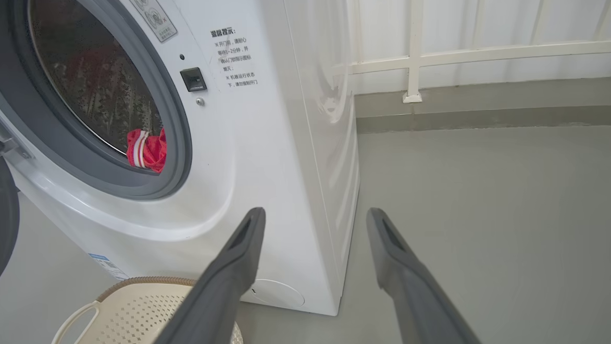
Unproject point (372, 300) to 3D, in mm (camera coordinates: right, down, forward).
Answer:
(127, 244, 480)

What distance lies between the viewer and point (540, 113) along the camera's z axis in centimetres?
76.3

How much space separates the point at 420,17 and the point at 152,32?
2.670 feet

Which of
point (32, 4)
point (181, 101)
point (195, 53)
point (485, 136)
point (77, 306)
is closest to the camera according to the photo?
point (195, 53)

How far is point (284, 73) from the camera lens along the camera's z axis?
22.1 cm

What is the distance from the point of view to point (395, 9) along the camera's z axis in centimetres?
80.1

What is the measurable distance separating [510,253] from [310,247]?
1.419 ft

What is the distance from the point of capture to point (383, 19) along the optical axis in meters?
0.82

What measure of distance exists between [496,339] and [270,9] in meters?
0.54

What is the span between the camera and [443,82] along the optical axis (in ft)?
3.10

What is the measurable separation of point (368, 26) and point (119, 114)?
768 millimetres

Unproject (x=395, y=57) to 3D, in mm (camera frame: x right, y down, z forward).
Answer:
(314, -398, 886)

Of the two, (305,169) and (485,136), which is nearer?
(305,169)

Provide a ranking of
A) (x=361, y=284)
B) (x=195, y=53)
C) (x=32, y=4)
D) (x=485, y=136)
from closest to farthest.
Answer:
1. (x=195, y=53)
2. (x=32, y=4)
3. (x=361, y=284)
4. (x=485, y=136)

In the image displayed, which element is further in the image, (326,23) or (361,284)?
(361,284)

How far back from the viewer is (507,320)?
0.40m

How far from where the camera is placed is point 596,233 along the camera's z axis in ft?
1.58

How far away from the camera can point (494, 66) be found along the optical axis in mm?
874

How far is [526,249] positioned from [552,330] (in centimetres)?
15.8

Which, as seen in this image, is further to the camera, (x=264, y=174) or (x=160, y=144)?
(x=160, y=144)

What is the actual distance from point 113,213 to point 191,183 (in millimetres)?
220

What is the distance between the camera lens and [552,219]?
1.740ft

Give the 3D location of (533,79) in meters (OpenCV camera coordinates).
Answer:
(0.804, -0.327, 0.873)
